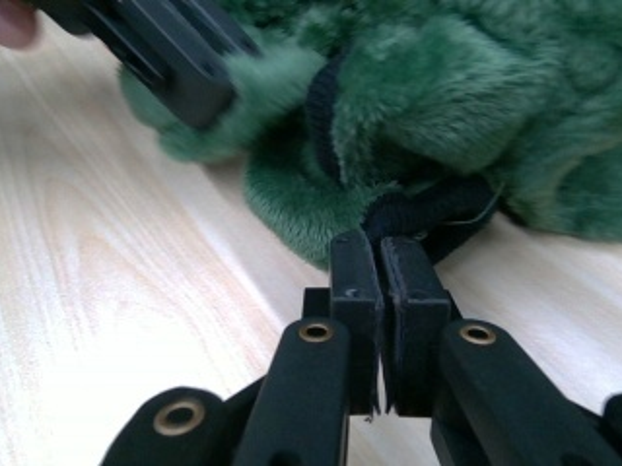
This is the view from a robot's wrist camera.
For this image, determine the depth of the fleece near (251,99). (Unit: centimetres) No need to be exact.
13

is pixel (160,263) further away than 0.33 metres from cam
no

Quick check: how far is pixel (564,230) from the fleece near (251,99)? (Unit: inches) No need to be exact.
4

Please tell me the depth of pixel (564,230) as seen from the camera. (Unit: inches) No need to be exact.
5

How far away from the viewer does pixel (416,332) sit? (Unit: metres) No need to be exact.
0.07

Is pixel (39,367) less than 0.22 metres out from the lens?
yes

